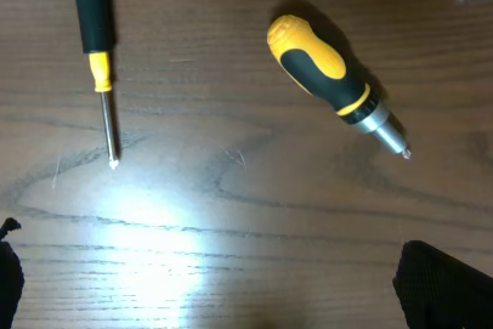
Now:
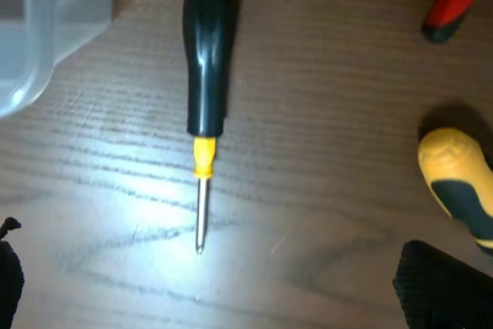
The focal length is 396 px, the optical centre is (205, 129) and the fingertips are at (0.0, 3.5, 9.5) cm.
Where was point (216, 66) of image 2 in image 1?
out of view
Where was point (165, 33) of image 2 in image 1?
out of view
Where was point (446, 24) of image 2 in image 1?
out of view
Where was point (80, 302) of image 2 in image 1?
[23, 240]
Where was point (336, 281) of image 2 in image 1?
[240, 183]
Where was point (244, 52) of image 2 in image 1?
out of view
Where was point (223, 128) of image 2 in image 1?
[115, 52]
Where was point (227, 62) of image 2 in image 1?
out of view
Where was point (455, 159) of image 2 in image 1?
[287, 32]
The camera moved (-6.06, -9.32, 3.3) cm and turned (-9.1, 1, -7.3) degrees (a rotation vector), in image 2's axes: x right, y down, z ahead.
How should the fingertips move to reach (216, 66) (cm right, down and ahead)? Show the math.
Same point in image 1: out of view, so can't triangulate
Depth ≈ 17.6 cm
Right of the camera = (x − centre x) × depth / focal length = (216 − 205) × 17.6 / 396 = 0.5 cm
Down from the camera = (y − centre y) × depth / focal length = (66 − 129) × 17.6 / 396 = -2.8 cm
From the fingertips = (right, down, depth) − fingertips = (0.5, -2.8, 17.6) − (0.0, 3.5, 9.5) = (0.5, -6.3, 8.1) cm
Between the fingers? no
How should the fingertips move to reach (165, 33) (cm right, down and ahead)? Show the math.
Same point in image 1: out of view, so can't triangulate
Depth ≈ 18.9 cm
Right of the camera = (x − centre x) × depth / focal length = (165 − 205) × 18.9 / 396 = -1.9 cm
Down from the camera = (y − centre y) × depth / focal length = (33 − 129) × 18.9 / 396 = -4.6 cm
From the fingertips = (right, down, depth) − fingertips = (-1.9, -4.6, 18.9) − (0.0, 3.5, 9.5) = (-1.9, -8.1, 9.4) cm
Between the fingers? no
